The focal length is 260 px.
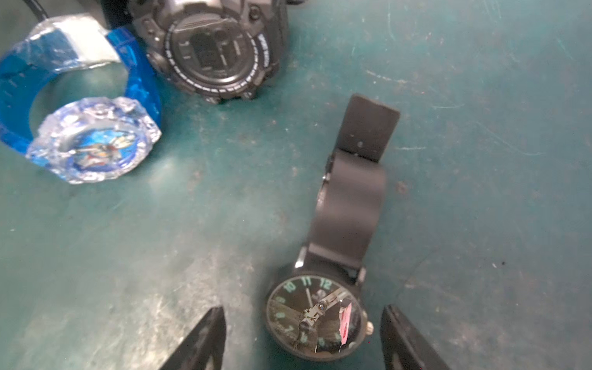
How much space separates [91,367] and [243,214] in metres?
0.09

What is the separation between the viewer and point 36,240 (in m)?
0.13

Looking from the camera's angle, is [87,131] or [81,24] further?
[81,24]

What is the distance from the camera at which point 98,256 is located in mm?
129

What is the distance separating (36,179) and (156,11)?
106 mm

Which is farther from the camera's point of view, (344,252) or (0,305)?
(0,305)

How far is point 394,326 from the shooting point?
84 millimetres

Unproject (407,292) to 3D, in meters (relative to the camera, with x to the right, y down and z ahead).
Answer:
(0.053, 0.047, 0.124)

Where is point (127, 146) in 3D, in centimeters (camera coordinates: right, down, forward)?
(-7.6, -1.6, 11.8)

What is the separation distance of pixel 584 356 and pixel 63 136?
0.24 meters

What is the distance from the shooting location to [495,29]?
151mm

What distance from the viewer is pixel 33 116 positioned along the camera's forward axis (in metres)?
0.14

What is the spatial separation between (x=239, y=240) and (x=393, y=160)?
8.8 cm

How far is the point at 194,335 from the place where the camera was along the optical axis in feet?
0.26

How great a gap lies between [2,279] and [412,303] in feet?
0.63

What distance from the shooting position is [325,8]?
0.508 ft

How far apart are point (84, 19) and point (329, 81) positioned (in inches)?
5.02

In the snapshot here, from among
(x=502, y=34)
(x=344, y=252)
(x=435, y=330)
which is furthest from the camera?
(x=502, y=34)

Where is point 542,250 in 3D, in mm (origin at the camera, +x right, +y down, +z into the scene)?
(122, 30, 127)

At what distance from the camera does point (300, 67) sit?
0.484 ft

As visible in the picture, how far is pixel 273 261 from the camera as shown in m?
0.13

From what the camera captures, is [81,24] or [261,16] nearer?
[261,16]

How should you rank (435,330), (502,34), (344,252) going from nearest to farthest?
1. (344,252)
2. (435,330)
3. (502,34)
